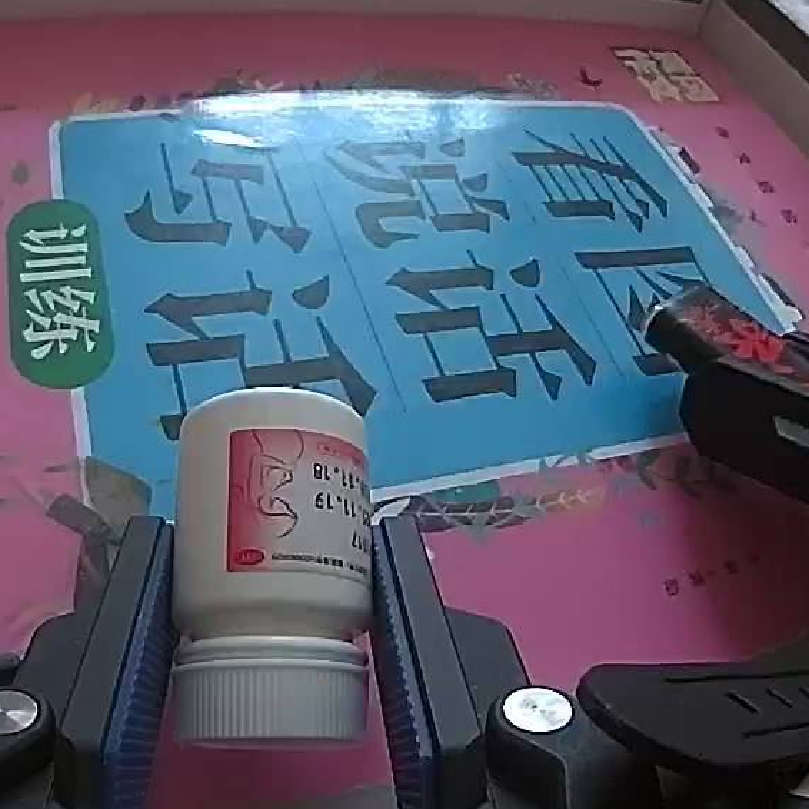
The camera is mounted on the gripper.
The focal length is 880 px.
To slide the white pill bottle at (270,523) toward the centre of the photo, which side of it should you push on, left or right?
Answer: left
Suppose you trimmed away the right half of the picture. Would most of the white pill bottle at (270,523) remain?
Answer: yes
